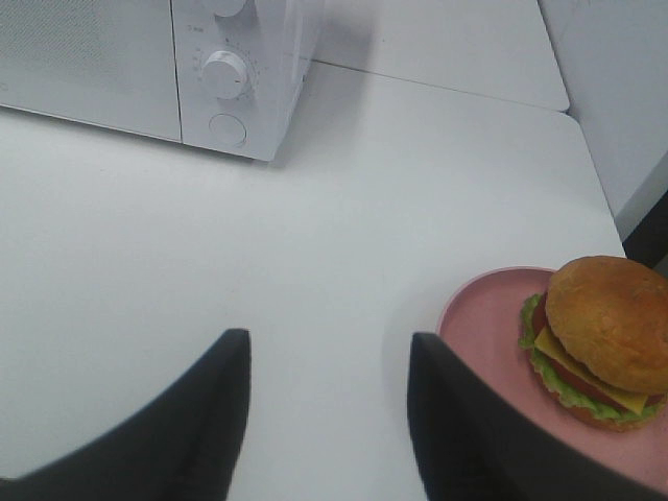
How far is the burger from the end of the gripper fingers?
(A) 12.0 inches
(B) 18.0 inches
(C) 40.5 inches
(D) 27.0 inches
(A) 12.0 inches
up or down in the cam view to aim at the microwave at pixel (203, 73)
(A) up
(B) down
(A) up
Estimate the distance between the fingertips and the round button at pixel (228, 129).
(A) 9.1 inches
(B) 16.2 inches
(B) 16.2 inches
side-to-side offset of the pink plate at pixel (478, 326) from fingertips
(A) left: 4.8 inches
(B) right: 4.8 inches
(B) right: 4.8 inches
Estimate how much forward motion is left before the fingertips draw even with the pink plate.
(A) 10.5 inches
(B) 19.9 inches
(A) 10.5 inches
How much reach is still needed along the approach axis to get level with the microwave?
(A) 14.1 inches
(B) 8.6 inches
(A) 14.1 inches
